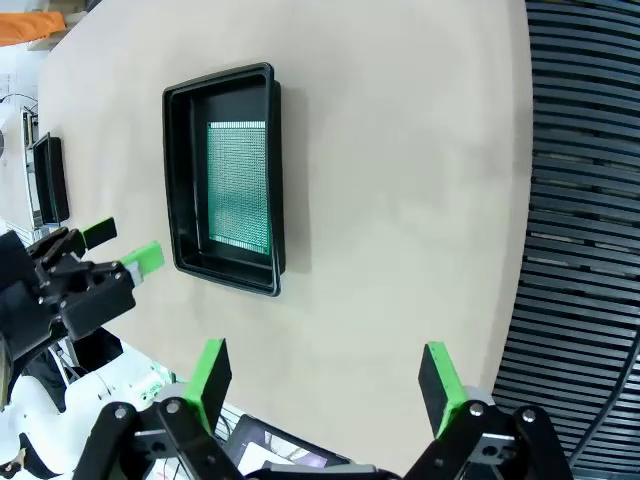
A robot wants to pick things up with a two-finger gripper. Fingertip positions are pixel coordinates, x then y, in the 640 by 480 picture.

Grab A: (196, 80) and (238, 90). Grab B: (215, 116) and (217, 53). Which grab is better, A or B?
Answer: B

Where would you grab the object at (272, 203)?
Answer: [[256, 171], [313, 161]]

